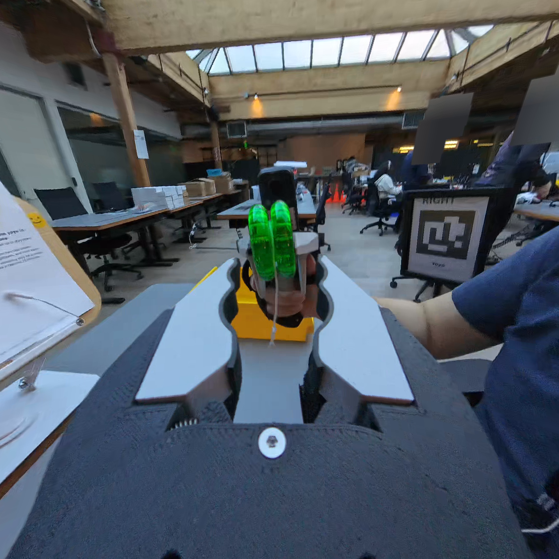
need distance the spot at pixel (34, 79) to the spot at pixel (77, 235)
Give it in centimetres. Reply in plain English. Best guess: 374 centimeters.
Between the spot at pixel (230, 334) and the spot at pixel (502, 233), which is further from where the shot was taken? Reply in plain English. The spot at pixel (502, 233), it's more distant.
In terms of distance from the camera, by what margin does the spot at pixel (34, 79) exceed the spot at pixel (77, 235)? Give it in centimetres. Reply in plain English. The gap is 157 centimeters.
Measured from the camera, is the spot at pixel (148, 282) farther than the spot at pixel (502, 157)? yes
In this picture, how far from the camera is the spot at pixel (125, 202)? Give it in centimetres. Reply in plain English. Approximately 357 centimeters.
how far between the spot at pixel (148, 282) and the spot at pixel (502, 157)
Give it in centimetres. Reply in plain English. My estimate is 349 centimeters.
